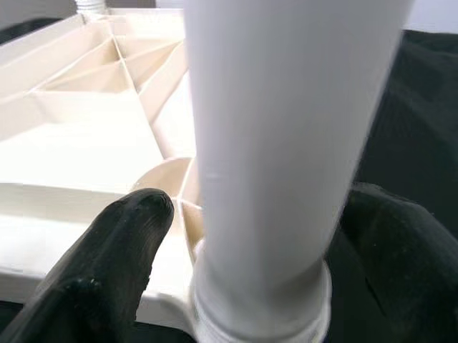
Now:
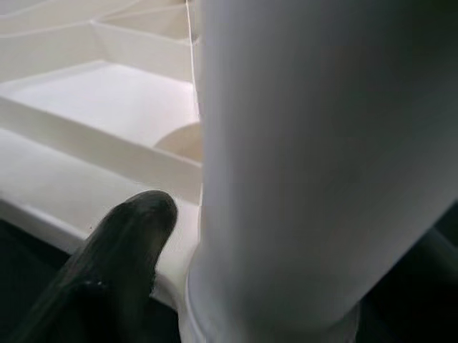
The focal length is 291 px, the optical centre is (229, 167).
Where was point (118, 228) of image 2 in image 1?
on the gripper
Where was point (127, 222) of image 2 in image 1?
on the gripper
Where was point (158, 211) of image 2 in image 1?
on the gripper
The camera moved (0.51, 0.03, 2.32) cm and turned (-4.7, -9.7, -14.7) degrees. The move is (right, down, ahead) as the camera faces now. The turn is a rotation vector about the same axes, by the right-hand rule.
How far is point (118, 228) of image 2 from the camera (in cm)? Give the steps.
In image 1: it moves with the camera, so can't triangulate
Depth ≈ 6.8 cm
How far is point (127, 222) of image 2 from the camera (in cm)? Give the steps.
In image 1: it moves with the camera, so can't triangulate
Depth ≈ 7.0 cm
